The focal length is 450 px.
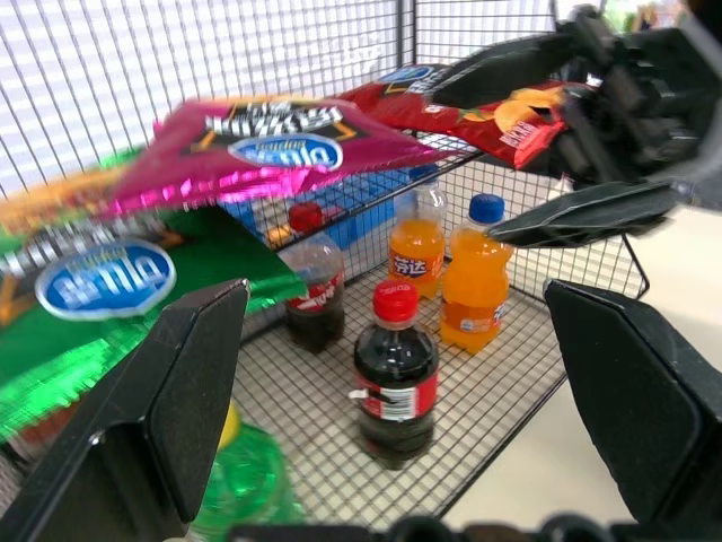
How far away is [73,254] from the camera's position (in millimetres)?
210

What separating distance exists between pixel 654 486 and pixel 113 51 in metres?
0.481

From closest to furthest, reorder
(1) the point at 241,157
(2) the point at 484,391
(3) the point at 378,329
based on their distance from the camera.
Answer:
(1) the point at 241,157 → (3) the point at 378,329 → (2) the point at 484,391

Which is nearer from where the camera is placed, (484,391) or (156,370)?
(156,370)

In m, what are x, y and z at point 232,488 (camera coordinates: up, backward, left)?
(-0.108, -0.220, 0.064)

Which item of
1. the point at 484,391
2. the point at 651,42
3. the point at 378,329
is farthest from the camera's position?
the point at 484,391

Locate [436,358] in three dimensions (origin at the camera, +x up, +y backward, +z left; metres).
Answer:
(-0.058, -0.302, -0.051)

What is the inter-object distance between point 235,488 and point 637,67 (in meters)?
0.250

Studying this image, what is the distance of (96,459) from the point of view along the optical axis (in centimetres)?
5.5

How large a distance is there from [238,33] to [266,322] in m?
0.307

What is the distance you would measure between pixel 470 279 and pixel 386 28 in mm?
383

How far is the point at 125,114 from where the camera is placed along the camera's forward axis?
420 millimetres

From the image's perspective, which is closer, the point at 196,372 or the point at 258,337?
the point at 196,372

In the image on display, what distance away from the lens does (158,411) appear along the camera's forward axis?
0.061 m

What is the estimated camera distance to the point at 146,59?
1.356 feet

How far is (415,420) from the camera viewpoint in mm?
306

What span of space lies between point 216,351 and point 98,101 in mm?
420

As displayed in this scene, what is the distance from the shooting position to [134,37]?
0.399 meters

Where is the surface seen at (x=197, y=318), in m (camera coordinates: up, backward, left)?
(-0.008, -0.076, 0.028)

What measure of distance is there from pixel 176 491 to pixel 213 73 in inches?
18.94

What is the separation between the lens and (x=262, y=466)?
232mm

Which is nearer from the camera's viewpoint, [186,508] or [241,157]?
[186,508]

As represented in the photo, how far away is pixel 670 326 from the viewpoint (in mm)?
74
